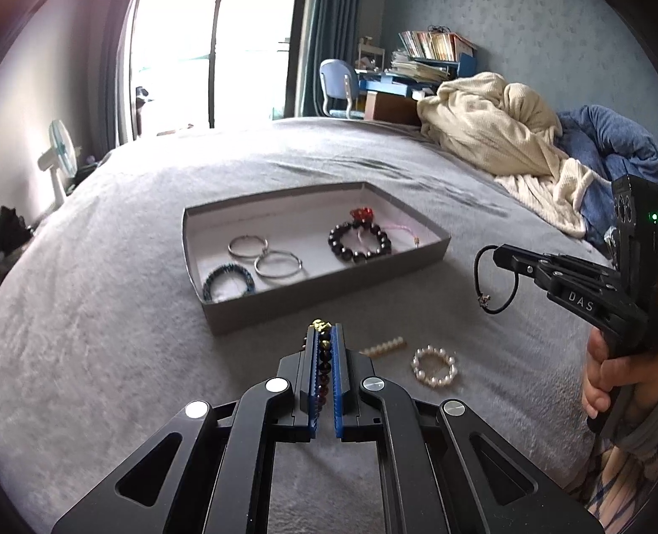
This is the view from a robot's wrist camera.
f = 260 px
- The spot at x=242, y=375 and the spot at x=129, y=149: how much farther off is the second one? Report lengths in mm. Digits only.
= 501
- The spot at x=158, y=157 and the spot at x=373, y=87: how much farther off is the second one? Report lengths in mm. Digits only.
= 1024
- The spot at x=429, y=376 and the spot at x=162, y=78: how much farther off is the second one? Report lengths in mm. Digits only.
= 1594
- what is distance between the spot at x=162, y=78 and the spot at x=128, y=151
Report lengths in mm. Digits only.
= 2238
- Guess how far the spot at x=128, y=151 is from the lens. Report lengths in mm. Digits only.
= 650
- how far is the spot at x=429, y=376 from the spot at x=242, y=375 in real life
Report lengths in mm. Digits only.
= 143
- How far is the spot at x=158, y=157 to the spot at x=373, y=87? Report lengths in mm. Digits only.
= 1682
